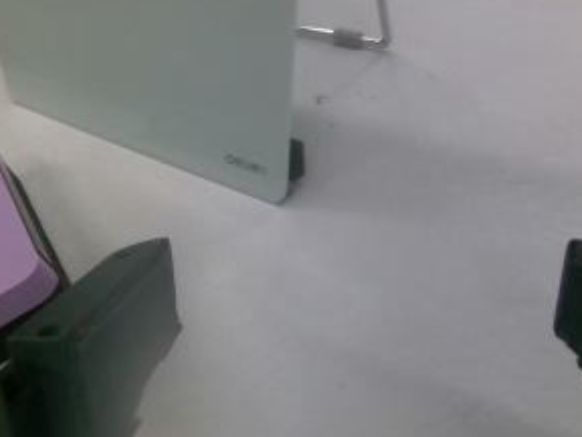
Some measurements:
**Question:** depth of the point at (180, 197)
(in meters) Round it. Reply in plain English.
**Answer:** Measured from the camera, the point at (180, 197) is 0.21 m away.

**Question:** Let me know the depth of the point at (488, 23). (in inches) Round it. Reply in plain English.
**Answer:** From where the picture was taken, the point at (488, 23) is about 11 in away.

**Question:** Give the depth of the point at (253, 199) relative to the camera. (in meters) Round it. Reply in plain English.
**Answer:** Seen from the camera, the point at (253, 199) lies at a depth of 0.20 m.

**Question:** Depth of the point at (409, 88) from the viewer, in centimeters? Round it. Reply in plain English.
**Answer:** Seen from the camera, the point at (409, 88) lies at a depth of 24 cm.

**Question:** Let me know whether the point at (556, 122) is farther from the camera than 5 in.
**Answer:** yes

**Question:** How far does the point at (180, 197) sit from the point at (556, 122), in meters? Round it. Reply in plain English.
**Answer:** The vector from the point at (556, 122) to the point at (180, 197) has a length of 0.18 m.

